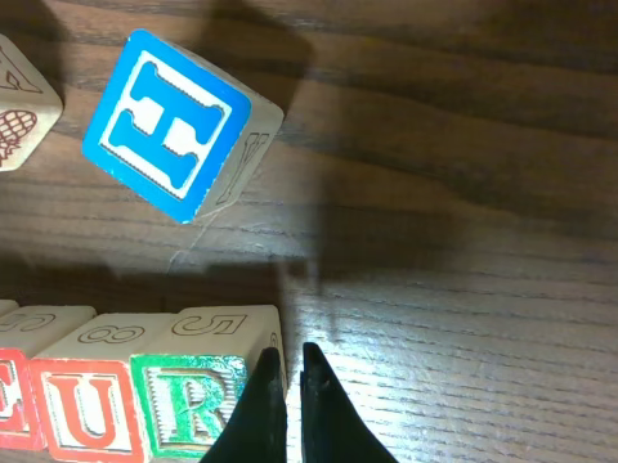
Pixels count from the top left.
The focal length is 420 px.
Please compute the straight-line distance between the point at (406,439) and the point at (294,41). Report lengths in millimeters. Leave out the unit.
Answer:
114
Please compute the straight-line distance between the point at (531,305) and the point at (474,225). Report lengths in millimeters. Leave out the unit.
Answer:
25
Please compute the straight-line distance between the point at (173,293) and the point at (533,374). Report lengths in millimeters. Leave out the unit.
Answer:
102
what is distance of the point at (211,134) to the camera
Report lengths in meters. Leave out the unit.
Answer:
0.082
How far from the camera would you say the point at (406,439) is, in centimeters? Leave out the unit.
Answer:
12.2
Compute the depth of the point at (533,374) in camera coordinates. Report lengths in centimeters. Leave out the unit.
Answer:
11.3
